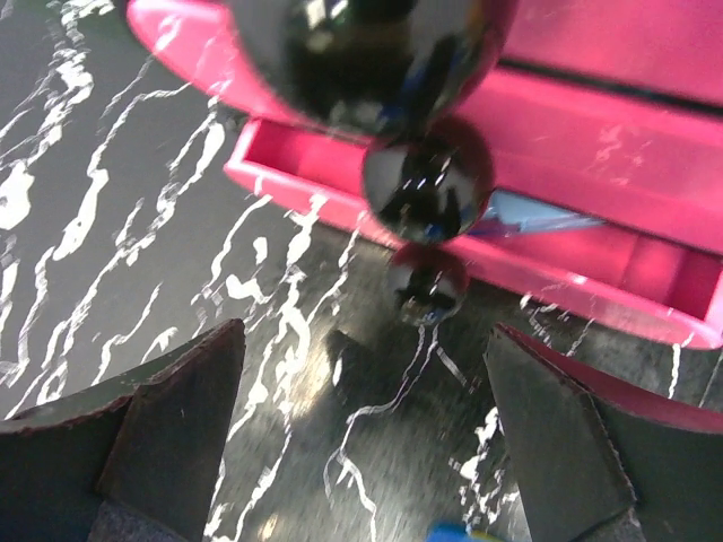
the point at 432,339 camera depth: 18.9 centimeters
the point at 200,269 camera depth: 21.9 centimeters
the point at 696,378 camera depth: 16.4 centimeters
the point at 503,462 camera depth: 17.4 centimeters
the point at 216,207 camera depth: 22.3 centimeters
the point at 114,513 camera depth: 7.5 centimeters
